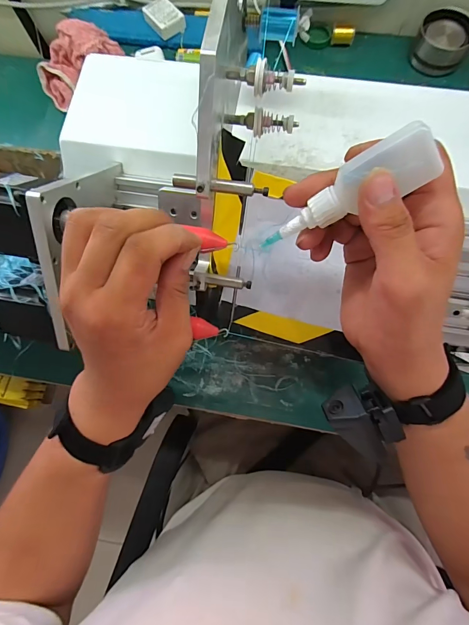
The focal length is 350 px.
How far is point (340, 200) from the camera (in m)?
0.207
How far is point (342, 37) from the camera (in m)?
0.514
